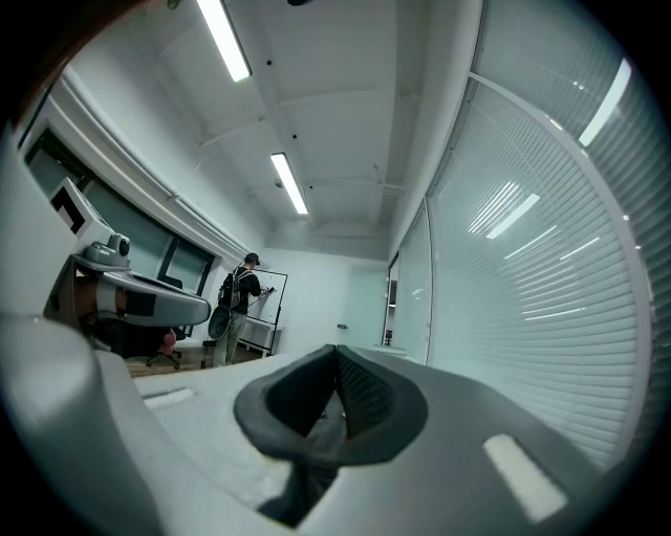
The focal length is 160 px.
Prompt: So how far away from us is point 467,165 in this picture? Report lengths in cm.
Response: 69.8 centimeters

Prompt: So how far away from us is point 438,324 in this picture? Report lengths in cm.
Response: 91.7 centimeters

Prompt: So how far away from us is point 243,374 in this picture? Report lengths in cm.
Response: 5.3 centimeters

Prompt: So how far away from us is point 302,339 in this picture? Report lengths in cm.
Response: 311.2 centimeters

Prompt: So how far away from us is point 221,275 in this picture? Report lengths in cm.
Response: 291.0 centimeters

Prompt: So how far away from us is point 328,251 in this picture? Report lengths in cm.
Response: 377.8 centimeters

